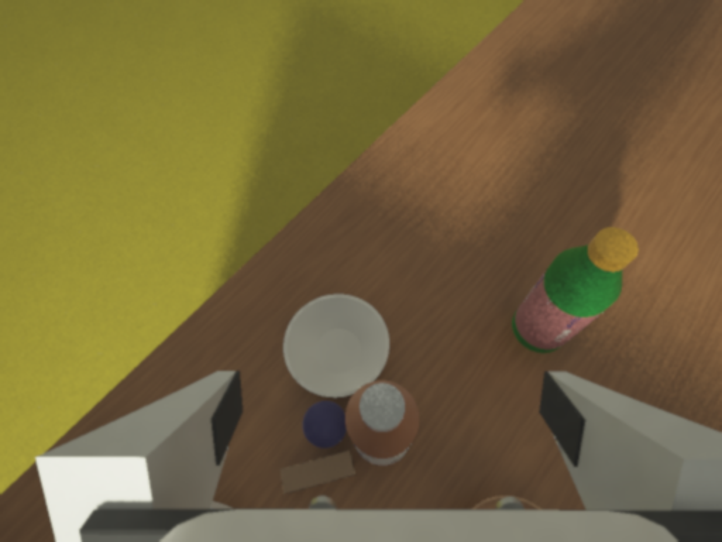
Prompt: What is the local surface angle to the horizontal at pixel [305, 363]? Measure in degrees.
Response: 42

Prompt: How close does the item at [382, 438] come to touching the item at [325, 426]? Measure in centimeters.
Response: 0.5

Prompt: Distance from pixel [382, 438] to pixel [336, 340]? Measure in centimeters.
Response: 18.2

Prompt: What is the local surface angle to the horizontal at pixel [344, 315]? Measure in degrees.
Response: 42

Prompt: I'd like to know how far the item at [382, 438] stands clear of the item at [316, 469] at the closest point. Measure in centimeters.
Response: 0.6

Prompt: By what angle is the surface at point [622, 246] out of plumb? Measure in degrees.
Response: 90

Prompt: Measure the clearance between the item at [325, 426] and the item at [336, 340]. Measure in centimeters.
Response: 0.4

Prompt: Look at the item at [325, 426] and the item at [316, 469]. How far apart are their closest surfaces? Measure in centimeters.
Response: 0.7

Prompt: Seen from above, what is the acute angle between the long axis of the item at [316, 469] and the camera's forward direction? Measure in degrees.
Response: 81

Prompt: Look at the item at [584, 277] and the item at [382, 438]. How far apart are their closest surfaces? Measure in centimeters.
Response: 14.6

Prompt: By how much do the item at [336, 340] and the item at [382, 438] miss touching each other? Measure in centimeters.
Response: 1.4

